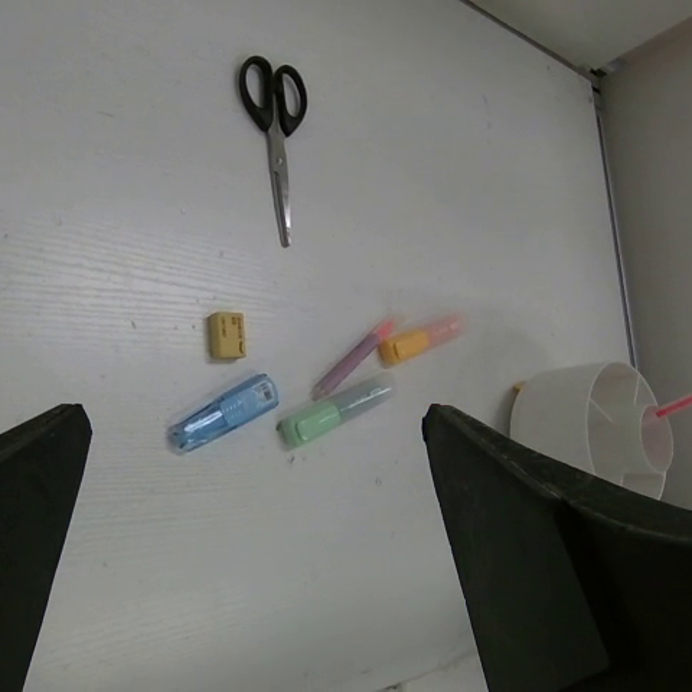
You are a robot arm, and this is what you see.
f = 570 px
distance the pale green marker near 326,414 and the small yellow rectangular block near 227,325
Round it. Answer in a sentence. A straight line from the pale green marker near 326,414 to the small yellow rectangular block near 227,325 would be 10 cm long.
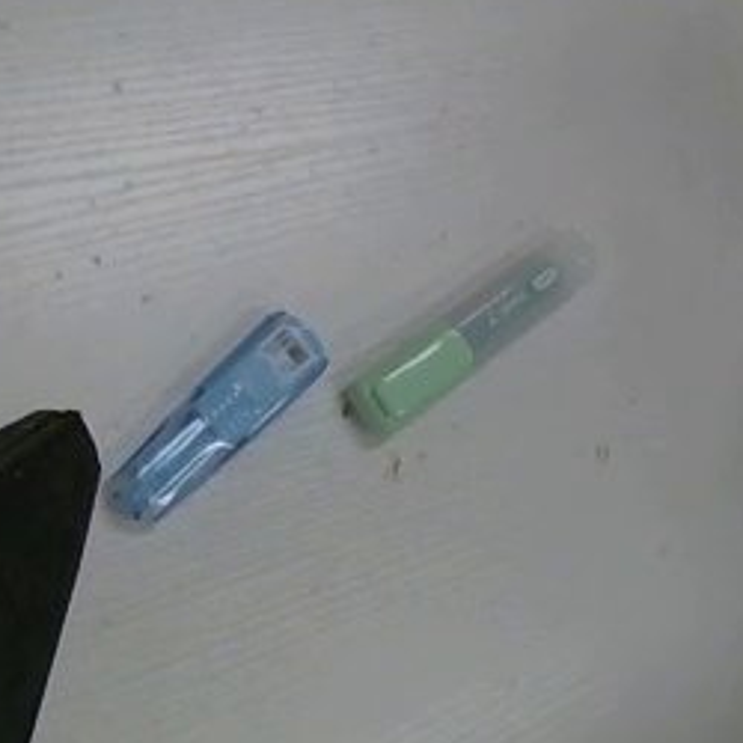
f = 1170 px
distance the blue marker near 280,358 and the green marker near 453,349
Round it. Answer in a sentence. A straight line from the blue marker near 280,358 to the green marker near 453,349 would be 7 cm long.
